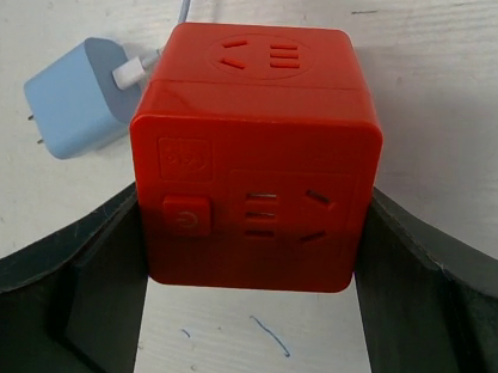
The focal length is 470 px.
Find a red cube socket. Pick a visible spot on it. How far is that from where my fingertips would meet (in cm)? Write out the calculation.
Where the fingertips would meet: at (252, 192), depth ≈ 14.9 cm
Red cube socket: at (253, 116), depth ≈ 10.6 cm
Ahead = object depth − fingertip depth = 10.6 − 14.9 = -4.3 cm
Right of the fingertips ≈ 0.1 cm
Down from the fingertips ≈ -2.2 cm
Total distance = √(ahead² + right² + down²) = √((-4.3)² + 0.1² + (-2.2)²) = 4.8 cm
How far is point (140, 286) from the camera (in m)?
0.12
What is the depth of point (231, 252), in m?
0.13
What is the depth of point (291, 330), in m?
0.20
